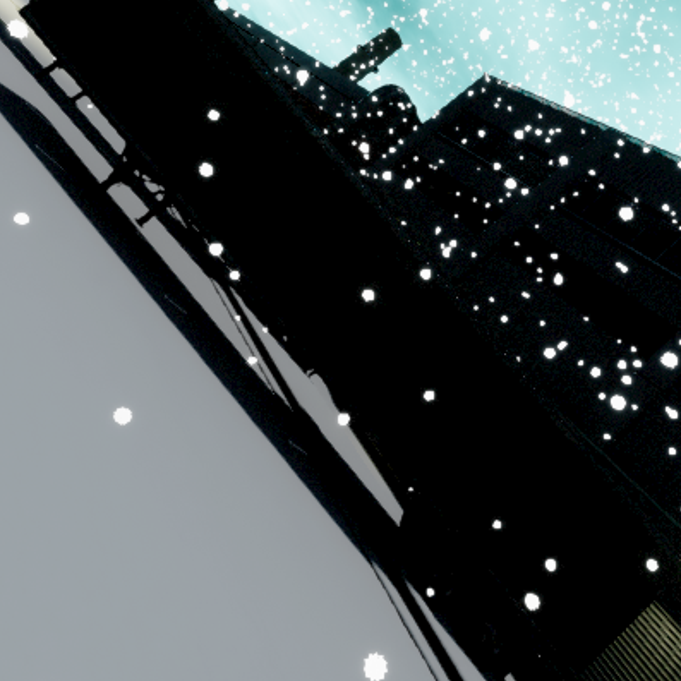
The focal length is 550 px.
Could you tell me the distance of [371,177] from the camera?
25.6 metres

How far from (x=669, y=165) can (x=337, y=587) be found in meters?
18.8

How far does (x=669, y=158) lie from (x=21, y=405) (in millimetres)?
21424

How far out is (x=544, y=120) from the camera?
22.4 meters

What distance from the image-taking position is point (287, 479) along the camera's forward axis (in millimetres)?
9279

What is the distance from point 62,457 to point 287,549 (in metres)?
3.37

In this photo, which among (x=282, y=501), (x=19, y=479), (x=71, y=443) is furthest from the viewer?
(x=282, y=501)

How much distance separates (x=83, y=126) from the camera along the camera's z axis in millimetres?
16094

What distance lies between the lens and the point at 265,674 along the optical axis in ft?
16.8

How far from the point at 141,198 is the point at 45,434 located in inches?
489

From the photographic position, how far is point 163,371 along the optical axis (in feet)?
26.4

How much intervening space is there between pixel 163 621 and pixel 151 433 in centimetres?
233

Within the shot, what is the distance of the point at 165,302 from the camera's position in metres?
10.5

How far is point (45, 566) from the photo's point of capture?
3928 millimetres

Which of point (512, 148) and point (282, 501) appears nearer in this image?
point (282, 501)

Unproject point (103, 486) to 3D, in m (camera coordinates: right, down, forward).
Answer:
(-1.92, 1.16, 5.03)

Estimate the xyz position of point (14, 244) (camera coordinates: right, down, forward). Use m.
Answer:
(-3.74, -1.18, 6.83)

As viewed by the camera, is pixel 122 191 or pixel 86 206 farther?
pixel 122 191

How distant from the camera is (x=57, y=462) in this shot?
4.74 metres

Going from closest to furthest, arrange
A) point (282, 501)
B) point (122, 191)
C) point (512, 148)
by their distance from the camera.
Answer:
point (282, 501) → point (122, 191) → point (512, 148)

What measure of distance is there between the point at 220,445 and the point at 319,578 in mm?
2153

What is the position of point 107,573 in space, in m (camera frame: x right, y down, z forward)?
(-1.60, 1.60, 4.35)
